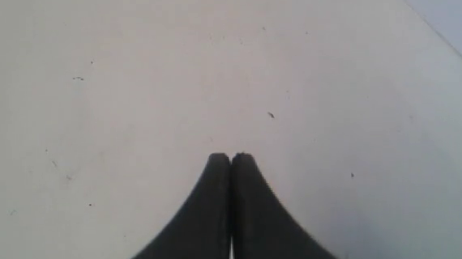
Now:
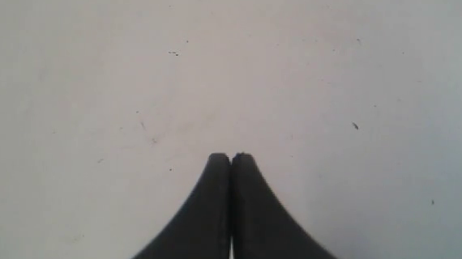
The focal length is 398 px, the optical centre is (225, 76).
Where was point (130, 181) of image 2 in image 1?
[47, 228]
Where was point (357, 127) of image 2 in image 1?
[272, 116]
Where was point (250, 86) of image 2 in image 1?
[163, 96]
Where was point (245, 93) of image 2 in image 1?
[159, 105]
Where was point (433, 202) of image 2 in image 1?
[352, 176]
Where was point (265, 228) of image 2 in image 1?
on the gripper
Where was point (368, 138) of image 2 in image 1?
[285, 126]
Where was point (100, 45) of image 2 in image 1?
out of view
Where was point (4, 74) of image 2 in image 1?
out of view
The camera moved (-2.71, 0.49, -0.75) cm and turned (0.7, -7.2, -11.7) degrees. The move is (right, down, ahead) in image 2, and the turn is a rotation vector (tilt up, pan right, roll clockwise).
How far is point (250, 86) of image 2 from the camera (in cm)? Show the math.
Same point in image 1: (163, 96)
Lens distortion: small
Without the rotation = (163, 96) rotated by (-0.7, 7.2, 11.7) degrees = (210, 93)
Disparity in x = 210 - 250 = -40 px
Pixels from centre = 210 - 225 = -15 px
Depth = (focal length · move right - pixels from centre · move ahead) / disparity = (398 · (-2.71) - (-15) · (-0.75)) / (-40) = (-1078.58 - 11.25) / (-40) = -1089.83 / (-40) = 27.2 cm
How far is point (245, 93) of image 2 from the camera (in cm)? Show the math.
Same point in image 1: (159, 105)
Lens distortion: small
Without the rotation = (159, 105) rotated by (-0.7, 7.2, 11.7) degrees = (204, 101)
Disparity in x = 204 - 245 = -41 px
Pixels from centre = 204 - 225 = -21 px
Depth = (focal length · move right - pixels from centre · move ahead) / disparity = (398 · (-2.71) - (-21) · (-0.75)) / (-41) = (-1078.58 - 15.75) / (-41) = -1094.33 / (-41) = 26.7 cm
